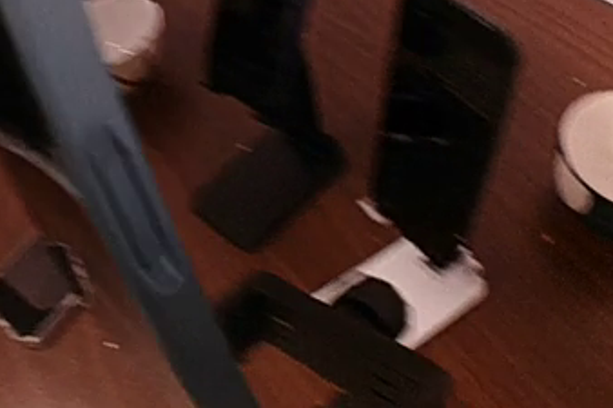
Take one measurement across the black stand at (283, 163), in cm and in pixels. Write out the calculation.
Actual span ≈ 11.2 cm
Endpoints: (225, 236), (319, 120)
Apparent span = √((319 - 225)² + (236 - 120)²) = 149 px
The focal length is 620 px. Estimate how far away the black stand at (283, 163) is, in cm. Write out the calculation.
Distance = focal length × actual span / apparent span = 620 × 11.2 / 149 = 46.6 cm
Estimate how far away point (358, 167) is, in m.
0.482
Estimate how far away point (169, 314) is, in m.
0.060
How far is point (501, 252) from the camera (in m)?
0.417
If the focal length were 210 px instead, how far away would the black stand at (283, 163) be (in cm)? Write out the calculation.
Distance = focal length × actual span / apparent span = 210 × 11.2 / 149 = 15.8 cm
